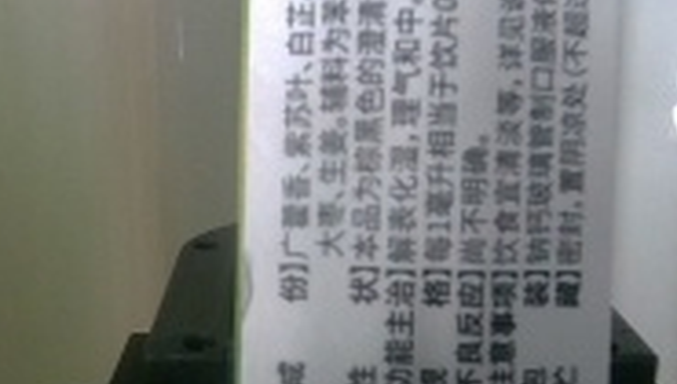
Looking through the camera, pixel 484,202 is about 6.9 centimetres away.
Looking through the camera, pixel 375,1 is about 6.9 centimetres away.
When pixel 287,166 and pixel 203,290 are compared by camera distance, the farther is pixel 203,290.
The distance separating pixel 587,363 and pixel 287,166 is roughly 3.1 centimetres.
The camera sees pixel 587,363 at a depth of 6.9 centimetres.
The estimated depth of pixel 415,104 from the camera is 6.9 centimetres.
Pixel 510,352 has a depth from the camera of 6.9 centimetres.
